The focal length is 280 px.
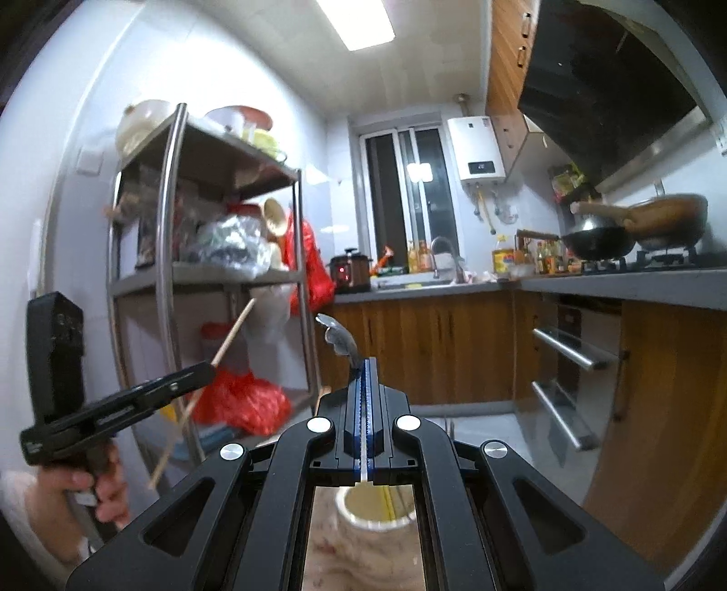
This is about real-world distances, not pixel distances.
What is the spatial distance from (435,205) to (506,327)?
1.218 meters

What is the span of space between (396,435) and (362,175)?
2.493 metres

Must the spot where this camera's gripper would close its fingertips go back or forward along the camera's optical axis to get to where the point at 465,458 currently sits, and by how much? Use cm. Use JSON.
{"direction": "back", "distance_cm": 5.9}

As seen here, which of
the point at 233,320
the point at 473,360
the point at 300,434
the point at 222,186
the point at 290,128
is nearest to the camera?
the point at 300,434

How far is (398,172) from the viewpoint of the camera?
2233mm

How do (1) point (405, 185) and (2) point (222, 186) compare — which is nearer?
(2) point (222, 186)

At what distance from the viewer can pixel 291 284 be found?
1.013 meters

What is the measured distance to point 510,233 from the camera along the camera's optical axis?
1818mm

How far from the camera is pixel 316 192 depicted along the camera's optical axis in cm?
194.3

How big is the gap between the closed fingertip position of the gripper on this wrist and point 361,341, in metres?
1.549

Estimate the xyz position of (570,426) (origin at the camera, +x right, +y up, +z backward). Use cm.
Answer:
(57.6, -35.2, -56.7)

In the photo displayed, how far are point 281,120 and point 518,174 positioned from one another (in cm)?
164.0

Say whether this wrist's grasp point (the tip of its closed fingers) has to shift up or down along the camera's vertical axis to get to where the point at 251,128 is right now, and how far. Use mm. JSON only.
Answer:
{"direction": "up", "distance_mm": 573}

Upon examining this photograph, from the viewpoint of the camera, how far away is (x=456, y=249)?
2101 millimetres

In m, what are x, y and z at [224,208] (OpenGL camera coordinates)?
(-0.585, 0.384, -1.029)

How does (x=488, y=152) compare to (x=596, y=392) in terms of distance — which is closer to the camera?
(x=596, y=392)

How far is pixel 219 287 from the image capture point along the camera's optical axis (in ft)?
3.318

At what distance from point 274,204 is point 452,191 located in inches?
56.11

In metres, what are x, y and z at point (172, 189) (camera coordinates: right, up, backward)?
(-0.394, 0.228, -0.446)

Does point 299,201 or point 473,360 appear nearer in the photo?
point 299,201

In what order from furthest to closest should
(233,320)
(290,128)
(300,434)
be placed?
(290,128) > (233,320) > (300,434)

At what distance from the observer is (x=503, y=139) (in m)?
1.510

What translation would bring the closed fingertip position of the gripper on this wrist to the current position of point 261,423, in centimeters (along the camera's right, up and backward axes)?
(-27.0, -28.5, -52.0)

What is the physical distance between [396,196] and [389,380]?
150.1cm

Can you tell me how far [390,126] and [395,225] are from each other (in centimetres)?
96.8

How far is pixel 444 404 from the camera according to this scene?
1529mm

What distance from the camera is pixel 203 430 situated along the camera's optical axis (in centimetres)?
53.6
